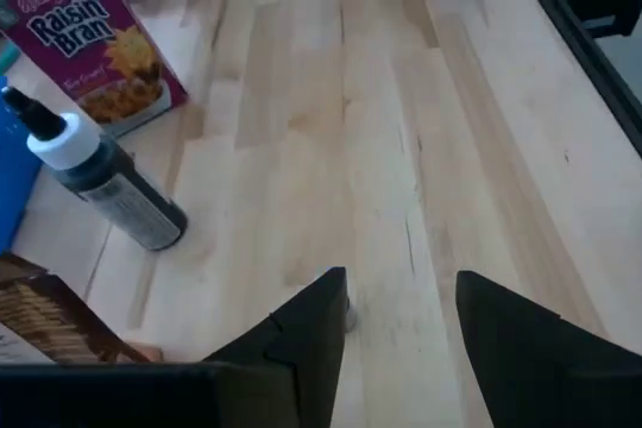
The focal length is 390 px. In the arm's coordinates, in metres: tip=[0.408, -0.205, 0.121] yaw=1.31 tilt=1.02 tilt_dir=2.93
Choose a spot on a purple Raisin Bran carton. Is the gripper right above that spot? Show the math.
Purple Raisin Bran carton: at (90, 54)
Spot straight below the gripper: (406, 384)
Gap right in the image ≈ -0.216 m
Gap up in the image ≈ 0.215 m
Image right, in the arm's axes = (cos(yaw), sin(yaw)) = (cos(1.31), sin(1.31)) = (0.258, 0.966)
Image up, in the arm's axes = (-sin(yaw), cos(yaw)) = (-0.966, 0.258)
Move = gap right × image right + gap up × image up = -0.216 × (0.258, 0.966) + 0.215 × (-0.966, 0.258) = (-0.263, -0.153) m
Target = tip + move = (0.408, -0.205) + (-0.263, -0.153) = (0.145, -0.358) m
Distance to move = √((-0.263)² + (-0.153)²) = 0.304 m
Lined up (within 0.02 m)? 0.304 ≥ 0.02, so no
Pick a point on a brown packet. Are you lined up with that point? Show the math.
Brown packet: at (37, 321)
Spot straight below the gripper: (406, 384)
Gap right in the image ≈ -0.131 m
Gap up in the image ≈ 0.003 m
Image right, in the arm's axes = (cos(yaw), sin(yaw)) = (cos(1.31), sin(1.31)) = (0.258, 0.966)
Image up, in the arm's axes = (-sin(yaw), cos(yaw)) = (-0.966, 0.258)
Move = gap right × image right + gap up × image up = -0.131 × (0.258, 0.966) + 0.003 × (-0.966, 0.258) = (-0.037, -0.126) m
Target = tip + move = (0.408, -0.205) + (-0.037, -0.126) = (0.371, -0.331) m
Distance to move = √((-0.037)² + (-0.126)²) = 0.131 m
Lined up (within 0.02 m)? 0.131 ≥ 0.02, so no
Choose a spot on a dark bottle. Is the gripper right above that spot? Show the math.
Dark bottle: at (102, 178)
Spot straight below the gripper: (406, 384)
Gap right in the image ≈ -0.154 m
Gap up in the image ≈ 0.089 m
Image right, in the arm's axes = (cos(yaw), sin(yaw)) = (cos(1.31), sin(1.31)) = (0.258, 0.966)
Image up, in the arm's axes = (-sin(yaw), cos(yaw)) = (-0.966, 0.258)
Move = gap right × image right + gap up × image up = -0.154 × (0.258, 0.966) + 0.089 × (-0.966, 0.258) = (-0.126, -0.126) m
Target = tip + move = (0.408, -0.205) + (-0.126, -0.126) = (0.282, -0.331) m
Distance to move = √((-0.126)² + (-0.126)²) = 0.178 m
Lined up (within 0.02 m)? 0.178 ≥ 0.02, so no
